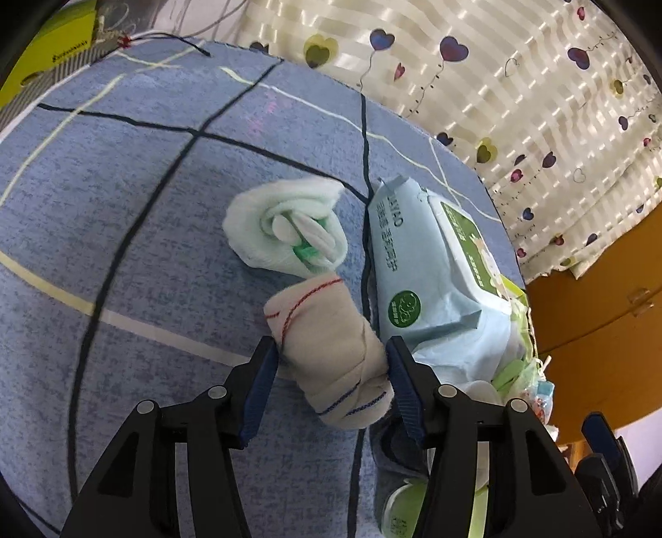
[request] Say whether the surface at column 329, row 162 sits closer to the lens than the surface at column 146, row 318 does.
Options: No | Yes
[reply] No
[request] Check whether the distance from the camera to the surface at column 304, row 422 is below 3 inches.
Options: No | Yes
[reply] No
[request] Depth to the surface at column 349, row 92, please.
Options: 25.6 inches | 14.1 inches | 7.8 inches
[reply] 14.1 inches
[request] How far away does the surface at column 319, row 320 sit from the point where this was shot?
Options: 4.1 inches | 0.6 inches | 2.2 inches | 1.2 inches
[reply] 4.1 inches
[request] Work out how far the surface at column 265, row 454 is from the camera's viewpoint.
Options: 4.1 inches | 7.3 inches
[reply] 4.1 inches
